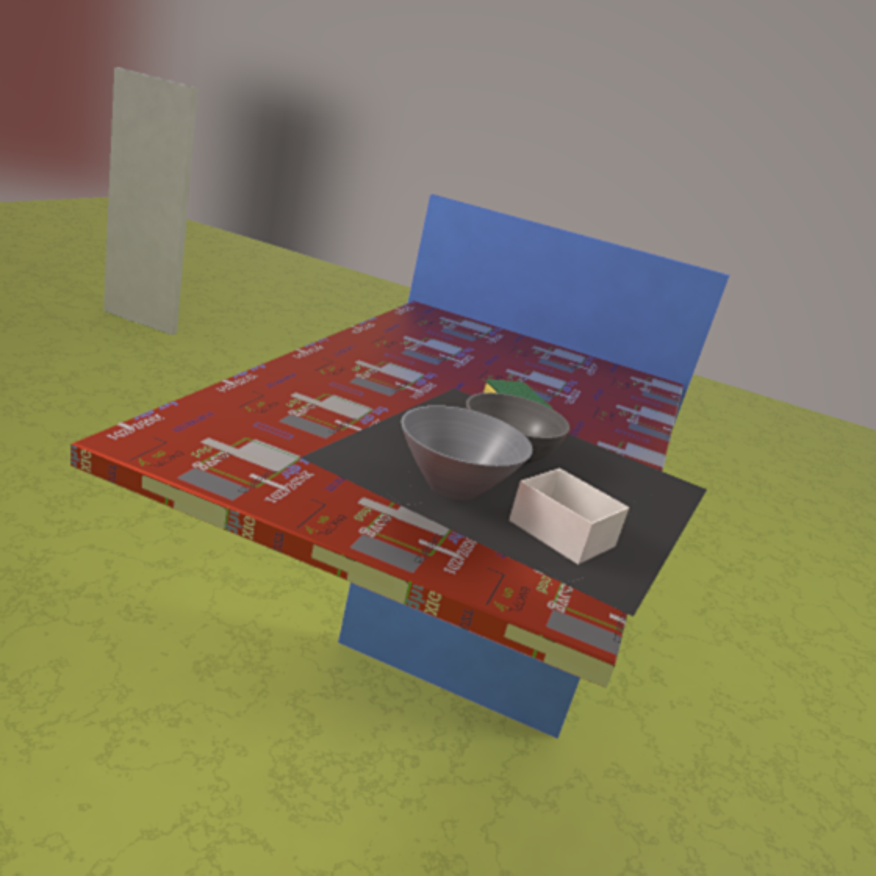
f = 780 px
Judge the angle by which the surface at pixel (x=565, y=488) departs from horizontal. 90°
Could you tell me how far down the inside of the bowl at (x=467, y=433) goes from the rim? 0.069 m
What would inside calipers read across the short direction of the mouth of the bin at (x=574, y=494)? 0.071 m
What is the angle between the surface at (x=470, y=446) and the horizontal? 55°
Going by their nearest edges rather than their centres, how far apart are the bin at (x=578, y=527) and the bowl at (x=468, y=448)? 0.014 m
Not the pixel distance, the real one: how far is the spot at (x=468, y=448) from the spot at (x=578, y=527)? 0.188 m
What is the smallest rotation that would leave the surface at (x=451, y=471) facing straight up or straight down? 58°
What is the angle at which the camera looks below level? 23°
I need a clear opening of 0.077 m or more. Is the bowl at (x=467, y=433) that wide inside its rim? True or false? True
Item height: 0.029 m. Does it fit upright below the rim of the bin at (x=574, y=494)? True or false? True
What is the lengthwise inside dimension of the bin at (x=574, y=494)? 0.091 m
